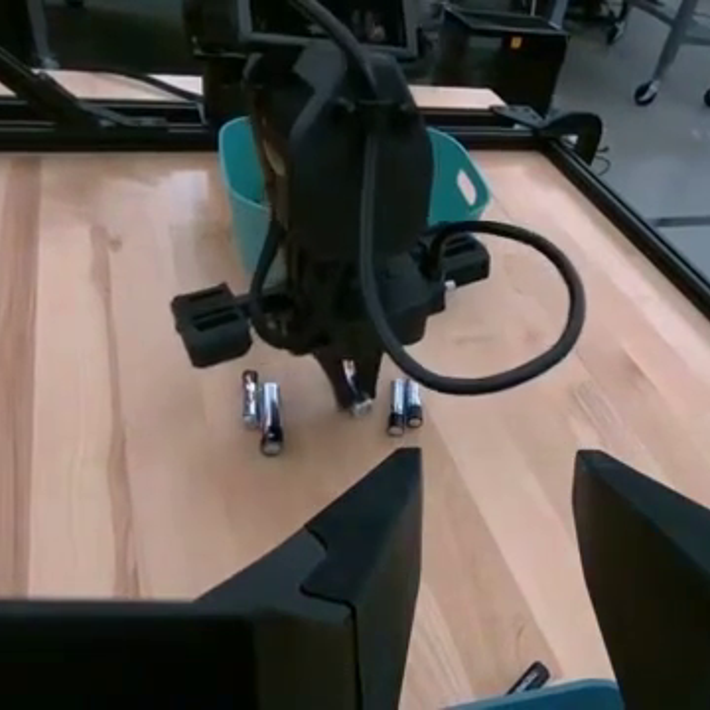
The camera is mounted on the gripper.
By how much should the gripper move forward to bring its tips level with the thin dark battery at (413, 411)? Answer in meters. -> 0.286m
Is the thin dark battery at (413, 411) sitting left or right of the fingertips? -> left
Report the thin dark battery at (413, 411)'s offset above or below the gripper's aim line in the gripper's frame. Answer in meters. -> 0.124m down
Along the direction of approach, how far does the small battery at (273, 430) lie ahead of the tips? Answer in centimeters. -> 24.9cm
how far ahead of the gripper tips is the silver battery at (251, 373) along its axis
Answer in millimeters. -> 291mm
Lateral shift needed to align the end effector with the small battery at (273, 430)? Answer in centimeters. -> 11.4cm left
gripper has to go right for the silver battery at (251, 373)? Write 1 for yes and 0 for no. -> 0
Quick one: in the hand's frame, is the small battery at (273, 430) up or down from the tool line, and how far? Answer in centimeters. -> 12.0cm down
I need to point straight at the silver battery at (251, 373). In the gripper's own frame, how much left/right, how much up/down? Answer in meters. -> 0.137m left, 0.100m down
